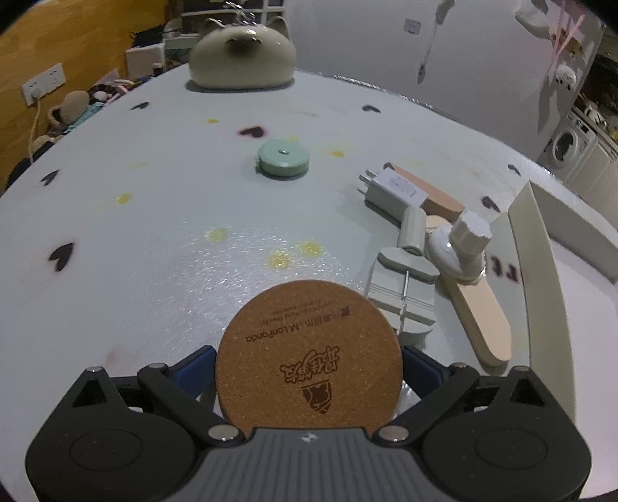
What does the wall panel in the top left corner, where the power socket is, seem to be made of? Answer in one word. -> Wood
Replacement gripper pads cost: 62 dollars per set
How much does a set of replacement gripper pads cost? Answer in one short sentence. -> A set of replacement gripper pads costs 62 dollars.
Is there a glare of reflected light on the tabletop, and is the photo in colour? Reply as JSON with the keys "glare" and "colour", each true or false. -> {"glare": true, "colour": true}
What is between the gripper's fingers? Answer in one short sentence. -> A round brown disc with dark printing on it is between the fingers.
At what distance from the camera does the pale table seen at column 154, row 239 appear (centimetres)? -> Approximately 19.8 cm
